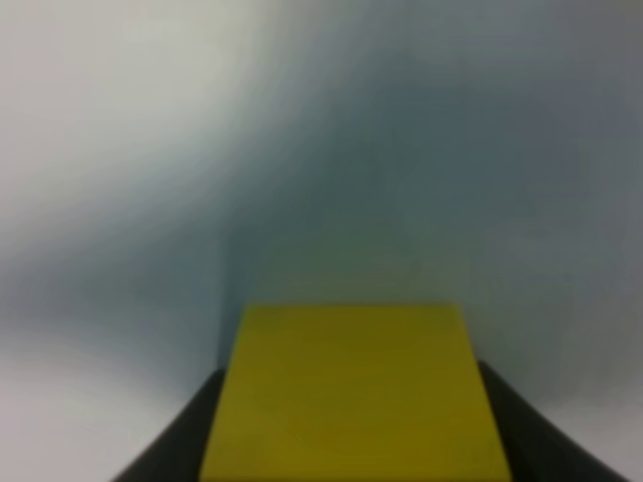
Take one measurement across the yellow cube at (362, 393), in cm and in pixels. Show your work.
True size ≈ 4.0 cm
Opposite edges: (221, 393), (485, 393)
Size in the image = 485 - 221 = 264 px
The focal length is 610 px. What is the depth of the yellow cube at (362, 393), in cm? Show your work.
Distance from the camera = focal length * true size / size in the image = 610 * 4.0 / 264 = 9.2 cm
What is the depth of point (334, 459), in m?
0.08
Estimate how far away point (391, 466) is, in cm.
8.2
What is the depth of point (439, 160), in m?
0.10
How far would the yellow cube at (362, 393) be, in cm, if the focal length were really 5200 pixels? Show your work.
Distance from the camera = focal length * true size / size in the image = 5200 * 4.0 / 264 = 78.8 cm
